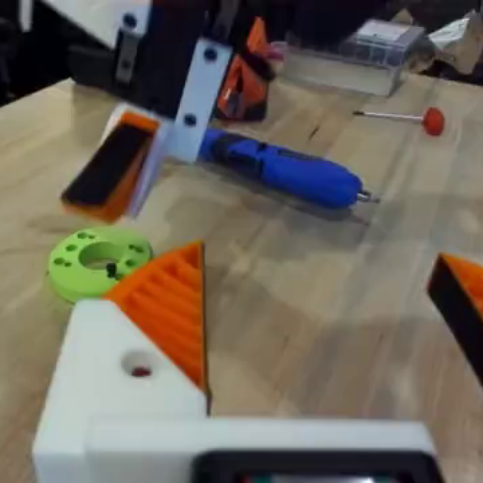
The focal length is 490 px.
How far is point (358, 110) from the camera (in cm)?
74.0
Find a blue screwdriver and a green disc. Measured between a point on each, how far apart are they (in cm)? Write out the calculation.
Blue screwdriver: at (303, 175), depth ≈ 51.2 cm
Green disc: at (101, 254), depth ≈ 43.9 cm
Difference in the image plane ≈ 21.3 cm
Depth difference = 51.2 - 43.9 = 7.3 cm
Straight-line distance = √(difference in the image plane² + depth difference²) = √(21.3² + 7.3²) = 22.5 cm
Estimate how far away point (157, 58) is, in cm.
26.8
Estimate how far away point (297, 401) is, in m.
0.335
